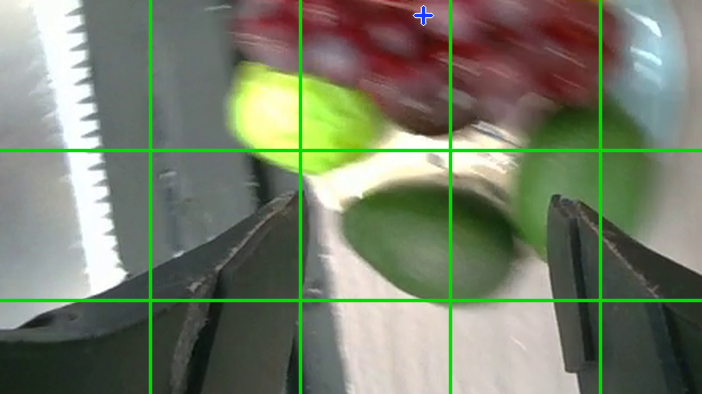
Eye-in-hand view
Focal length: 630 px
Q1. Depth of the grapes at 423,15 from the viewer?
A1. About 22.1 cm.

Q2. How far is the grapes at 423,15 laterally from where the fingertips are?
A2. 0.4 cm to the left.

